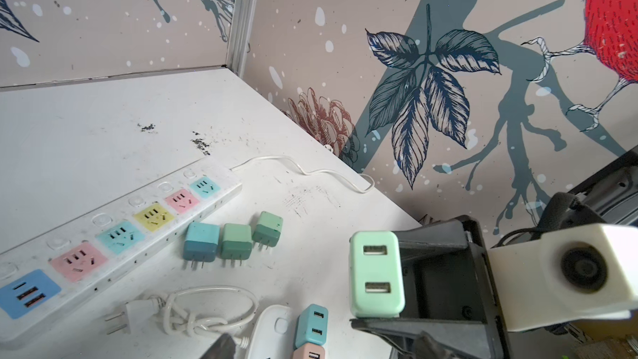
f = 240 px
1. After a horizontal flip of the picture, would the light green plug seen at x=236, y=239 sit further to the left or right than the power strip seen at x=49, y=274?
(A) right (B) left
(B)
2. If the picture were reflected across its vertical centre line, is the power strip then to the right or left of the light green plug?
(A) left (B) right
(B)
